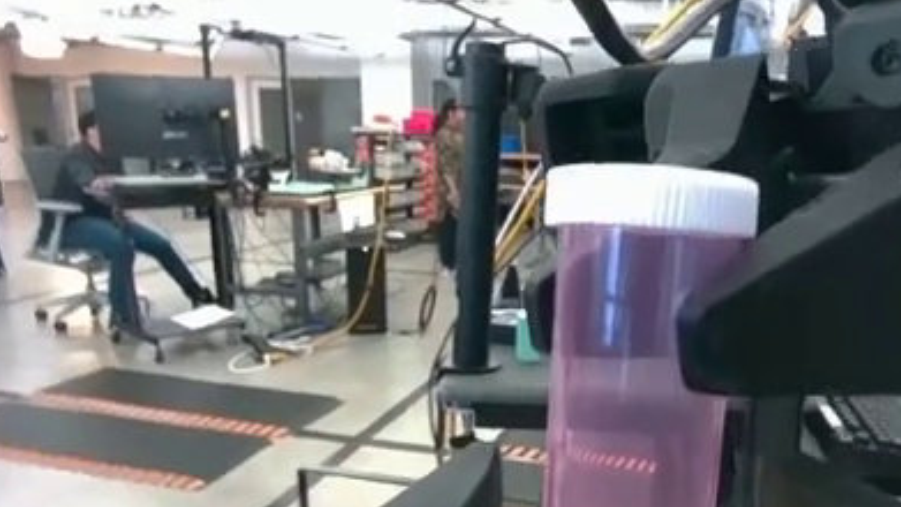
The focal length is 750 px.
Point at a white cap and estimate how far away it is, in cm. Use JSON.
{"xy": [653, 197], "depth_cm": 8.8}
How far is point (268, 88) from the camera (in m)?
5.060
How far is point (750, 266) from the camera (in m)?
0.090
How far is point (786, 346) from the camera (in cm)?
9.2
